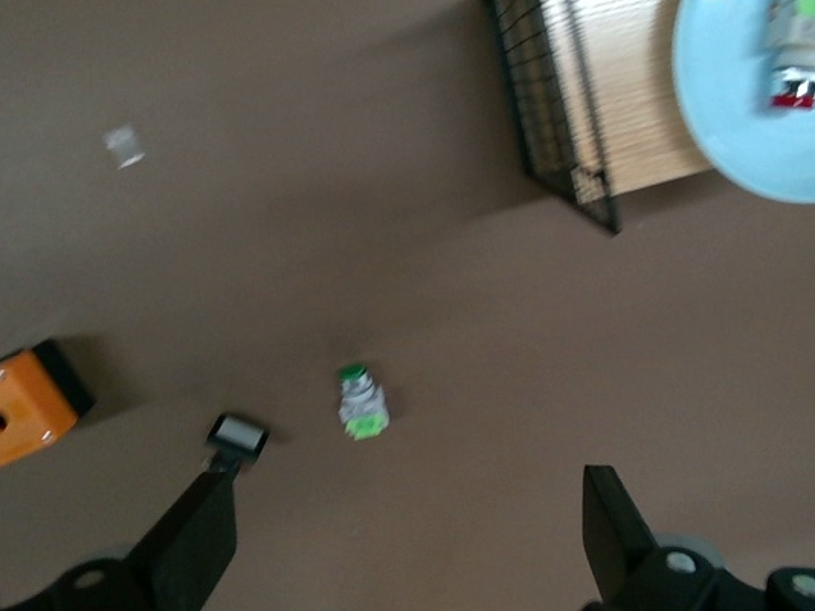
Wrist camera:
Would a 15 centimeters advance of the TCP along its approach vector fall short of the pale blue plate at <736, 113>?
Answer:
yes
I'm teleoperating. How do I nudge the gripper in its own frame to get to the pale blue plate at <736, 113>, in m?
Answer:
right by 0.187 meters / up by 0.134 meters / forward by 0.213 meters
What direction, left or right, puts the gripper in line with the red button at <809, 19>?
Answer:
right
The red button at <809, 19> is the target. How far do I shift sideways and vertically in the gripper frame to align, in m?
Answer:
right by 0.221 meters / up by 0.187 meters
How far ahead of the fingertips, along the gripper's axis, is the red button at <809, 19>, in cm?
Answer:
~19.8 centimeters
